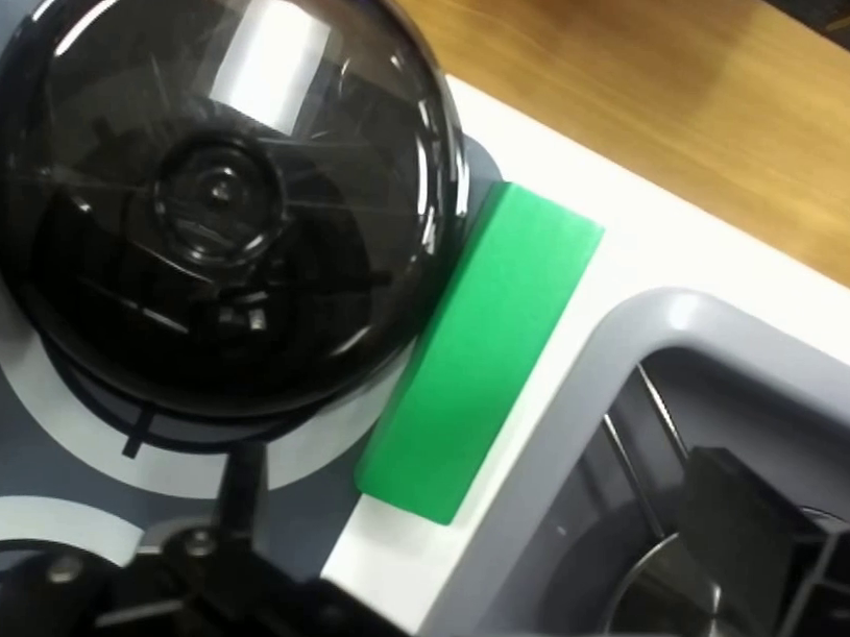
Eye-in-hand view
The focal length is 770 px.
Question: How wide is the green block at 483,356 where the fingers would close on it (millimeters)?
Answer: Something like 30 mm.

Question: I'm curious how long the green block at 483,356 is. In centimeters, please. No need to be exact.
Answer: Around 9 cm long.

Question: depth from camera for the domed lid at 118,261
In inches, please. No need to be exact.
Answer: Close to 8 in.

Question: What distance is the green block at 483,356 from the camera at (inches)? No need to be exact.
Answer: The depth is 8 in.

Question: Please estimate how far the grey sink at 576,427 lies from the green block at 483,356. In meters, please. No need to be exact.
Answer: Looks like 0.04 m.

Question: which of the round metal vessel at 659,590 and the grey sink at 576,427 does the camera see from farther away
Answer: The round metal vessel is further away.

